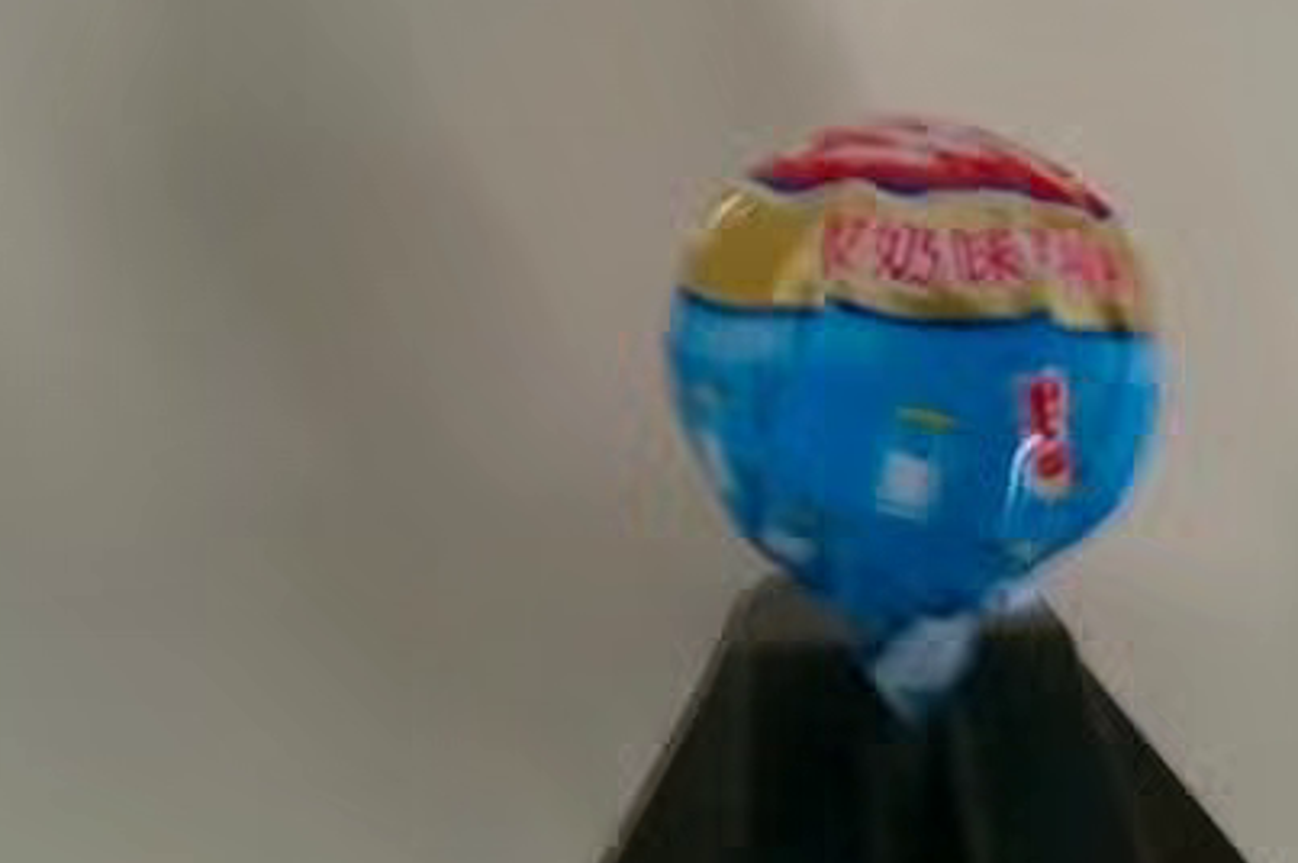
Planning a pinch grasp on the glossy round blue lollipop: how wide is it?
3.0 centimeters
